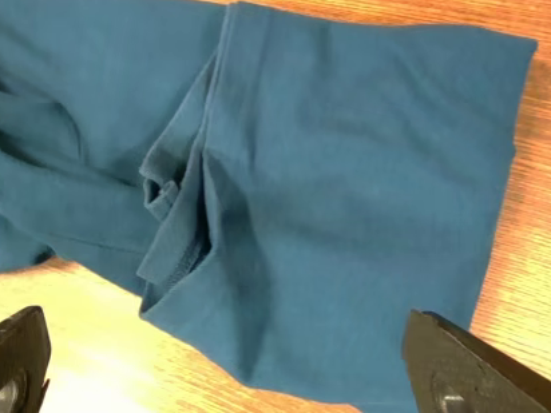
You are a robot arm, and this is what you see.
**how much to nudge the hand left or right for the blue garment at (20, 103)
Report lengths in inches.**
Left 6.1 in

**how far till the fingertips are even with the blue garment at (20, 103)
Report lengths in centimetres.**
Roughly 22.6 cm

